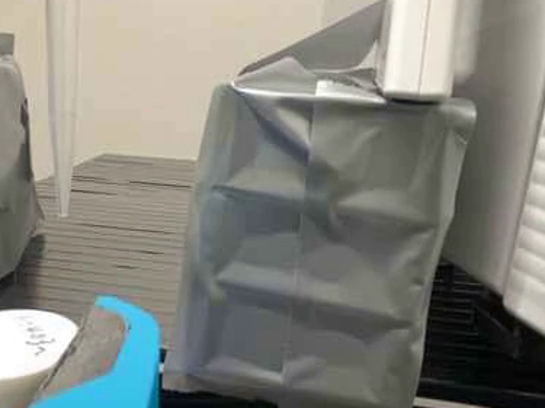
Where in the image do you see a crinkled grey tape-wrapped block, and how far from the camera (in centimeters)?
321,246, 22.1 cm
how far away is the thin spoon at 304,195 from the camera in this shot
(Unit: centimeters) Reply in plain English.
I can't spot any thin spoon.
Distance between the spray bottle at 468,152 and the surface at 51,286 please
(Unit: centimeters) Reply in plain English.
I don't see the spray bottle anywhere in the frame.
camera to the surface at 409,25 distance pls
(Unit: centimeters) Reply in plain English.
The camera is separated from the surface at 409,25 by 20.1 cm.
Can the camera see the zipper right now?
No.
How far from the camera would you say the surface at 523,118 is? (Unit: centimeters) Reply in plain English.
The estimated depth of the surface at 523,118 from the camera is 23.1 cm.
